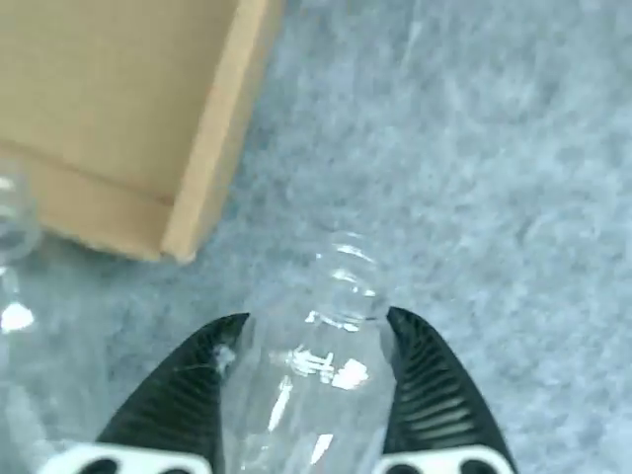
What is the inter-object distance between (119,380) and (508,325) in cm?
13.0

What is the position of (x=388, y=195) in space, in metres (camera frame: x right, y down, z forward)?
(0.019, -0.013, 0.135)

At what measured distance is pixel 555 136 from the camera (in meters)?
0.132

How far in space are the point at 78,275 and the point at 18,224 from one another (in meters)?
0.058

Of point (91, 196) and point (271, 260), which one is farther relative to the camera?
point (271, 260)

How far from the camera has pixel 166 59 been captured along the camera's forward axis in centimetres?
12.5

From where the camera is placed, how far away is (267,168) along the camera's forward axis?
0.133 meters

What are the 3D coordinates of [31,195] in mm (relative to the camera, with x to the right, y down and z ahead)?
(-68, -10, 102)

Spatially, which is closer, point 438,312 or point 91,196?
point 91,196

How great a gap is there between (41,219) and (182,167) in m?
0.043

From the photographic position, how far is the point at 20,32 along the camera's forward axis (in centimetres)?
12.3

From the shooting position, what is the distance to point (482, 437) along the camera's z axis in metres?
0.077

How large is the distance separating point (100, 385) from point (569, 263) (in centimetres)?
15.8

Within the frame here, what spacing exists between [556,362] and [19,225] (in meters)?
0.156

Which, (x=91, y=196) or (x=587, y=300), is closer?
(x=91, y=196)

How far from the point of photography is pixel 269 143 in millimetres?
132

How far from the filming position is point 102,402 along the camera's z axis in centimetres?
15.1

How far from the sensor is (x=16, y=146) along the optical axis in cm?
12.9

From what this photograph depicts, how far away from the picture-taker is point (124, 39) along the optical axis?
124 mm

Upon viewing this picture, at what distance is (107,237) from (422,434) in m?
0.077

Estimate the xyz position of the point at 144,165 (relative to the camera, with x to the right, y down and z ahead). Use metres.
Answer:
(-0.054, -0.021, 0.131)
